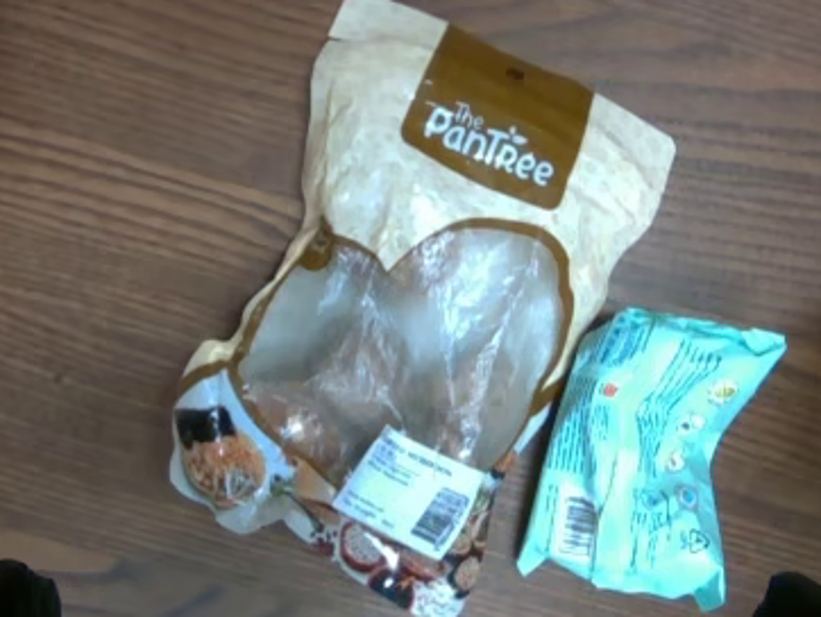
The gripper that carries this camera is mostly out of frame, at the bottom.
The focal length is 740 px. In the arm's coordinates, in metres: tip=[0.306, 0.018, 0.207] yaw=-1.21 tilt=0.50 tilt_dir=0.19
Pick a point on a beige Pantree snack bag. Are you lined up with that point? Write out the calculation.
Beige Pantree snack bag: pixel (359, 411)
Going straight down, the gripper lands at: (350, 452)
Offset right in the image ≈ 0.003 m
Offset up in the image ≈ 0.016 m
Image right, in the arm's axes = (cos(yaw), sin(yaw)) = (cos(-1.21), sin(-1.21)) = (0.353, -0.936)
Image up, in the arm's axes = (-sin(yaw), cos(yaw)) = (0.936, 0.353)
Move = offset right × image right + offset up × image up = 0.003 × (0.353, -0.936) + 0.016 × (0.936, 0.353) = (0.016, 0.003) m
Target = tip + move = (0.306, 0.018) + (0.016, 0.003) = (0.322, 0.021) m
Distance to move = √(0.016² + 0.003²) = 0.016 m
Lined up (within 0.02 m)? 0.016 < 0.02, so yes
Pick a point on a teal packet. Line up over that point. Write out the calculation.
Teal packet: pixel (665, 377)
Going straight down, the gripper lands at: (350, 452)
Offset right in the image ≈ 0.121 m
Offset up in the image ≈ 0.030 m
Image right, in the arm's axes = (cos(yaw), sin(yaw)) = (cos(-1.21), sin(-1.21)) = (0.353, -0.936)
Image up, in the arm's axes = (-sin(yaw), cos(yaw)) = (0.936, 0.353)
Move = offset right × image right + offset up × image up = 0.121 × (0.353, -0.936) + 0.030 × (0.936, 0.353) = (0.071, -0.103) m
Target = tip + move = (0.306, 0.018) + (0.071, -0.103) = (0.377, -0.085) m
Distance to move = √(0.071² + (-0.103)²) = 0.125 m
Already lined up (within 0.02 m)? 0.125 ≥ 0.02, so no
